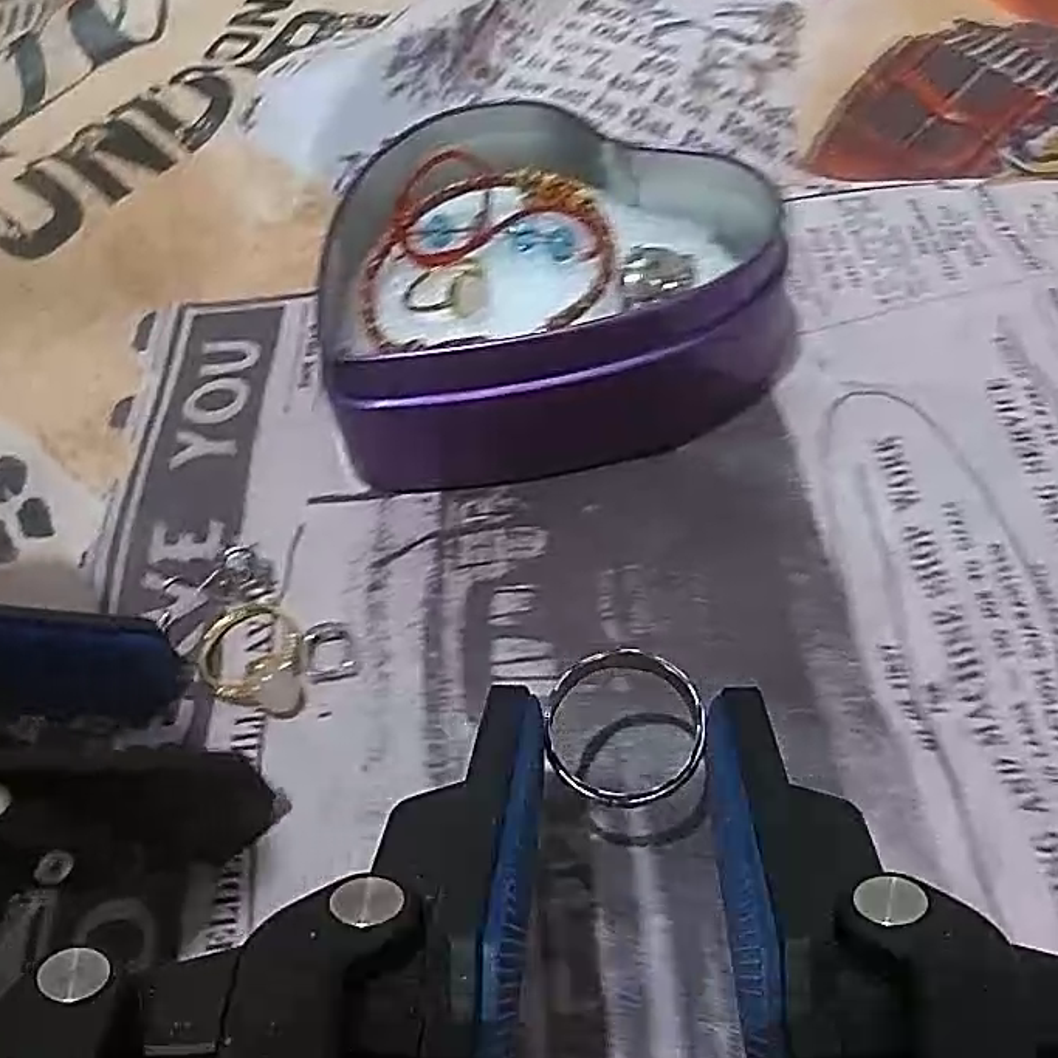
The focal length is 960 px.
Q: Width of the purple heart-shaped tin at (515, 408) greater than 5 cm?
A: Yes.
